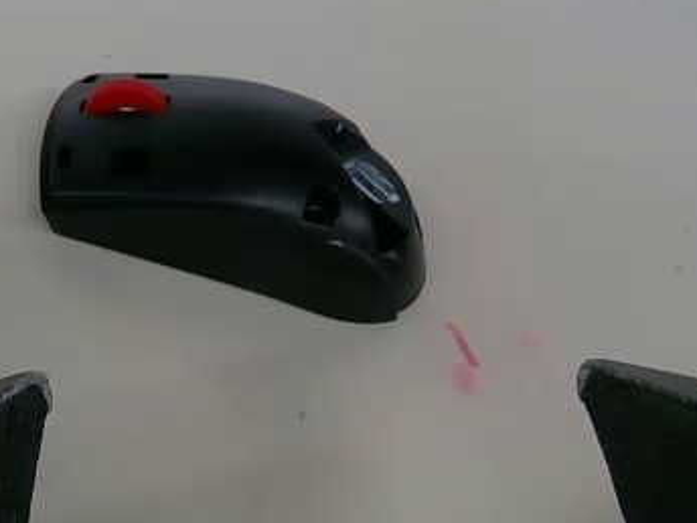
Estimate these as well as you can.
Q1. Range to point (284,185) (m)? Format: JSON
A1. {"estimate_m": 0.191}

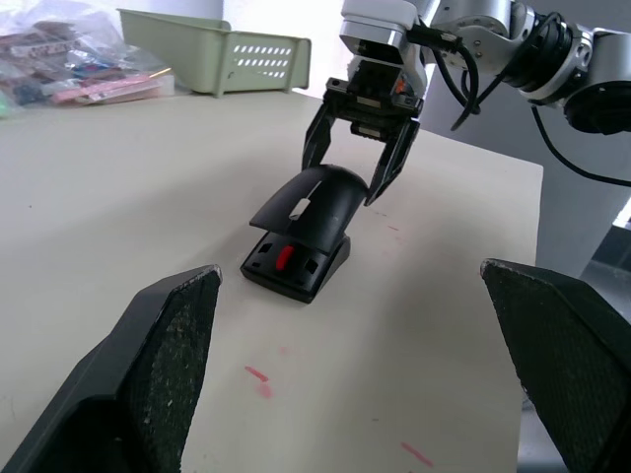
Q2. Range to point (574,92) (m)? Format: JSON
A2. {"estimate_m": 0.337}

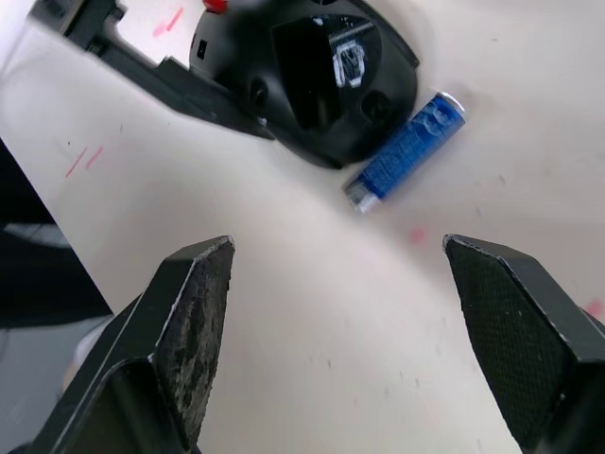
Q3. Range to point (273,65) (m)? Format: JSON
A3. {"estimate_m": 0.126}

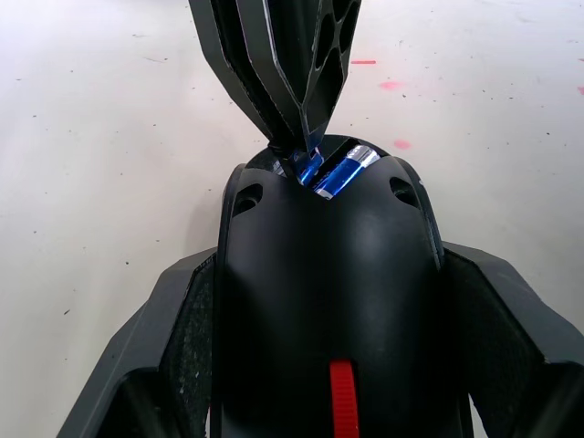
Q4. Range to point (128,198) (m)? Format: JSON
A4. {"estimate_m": 0.128}

